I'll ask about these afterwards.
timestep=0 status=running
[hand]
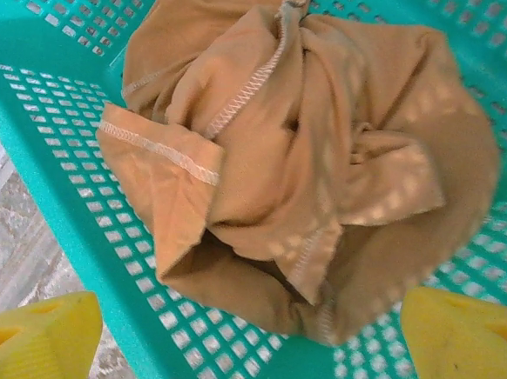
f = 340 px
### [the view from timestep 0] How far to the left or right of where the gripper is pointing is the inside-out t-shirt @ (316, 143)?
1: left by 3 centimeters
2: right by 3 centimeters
2: right by 3 centimeters

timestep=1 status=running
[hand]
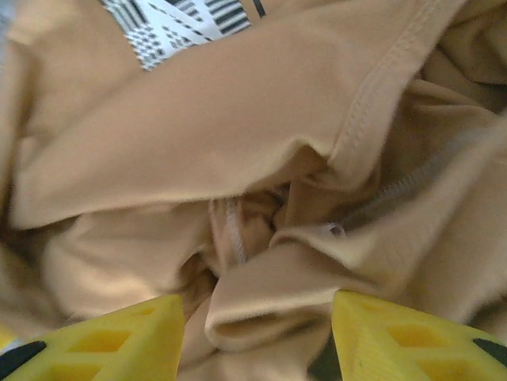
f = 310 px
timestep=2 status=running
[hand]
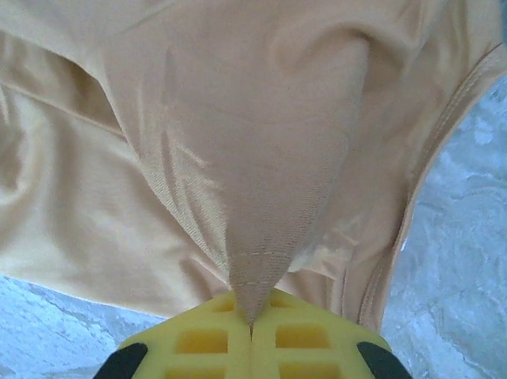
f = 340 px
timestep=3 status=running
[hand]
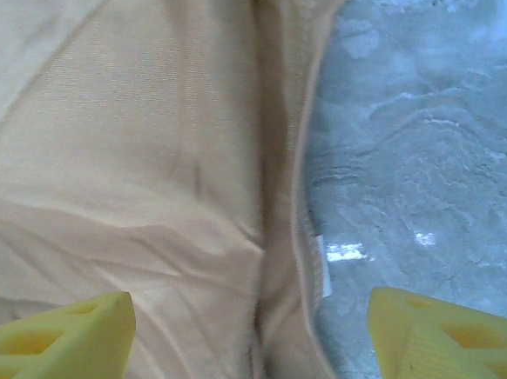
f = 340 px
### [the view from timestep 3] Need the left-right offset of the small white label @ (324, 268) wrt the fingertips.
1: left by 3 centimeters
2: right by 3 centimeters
2: right by 3 centimeters

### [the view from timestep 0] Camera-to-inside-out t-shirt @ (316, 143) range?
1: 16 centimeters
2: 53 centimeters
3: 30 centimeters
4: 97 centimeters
1: 16 centimeters

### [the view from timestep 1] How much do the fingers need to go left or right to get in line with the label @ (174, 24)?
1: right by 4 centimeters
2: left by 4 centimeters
2: left by 4 centimeters

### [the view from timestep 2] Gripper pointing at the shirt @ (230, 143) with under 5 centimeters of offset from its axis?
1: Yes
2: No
1: Yes

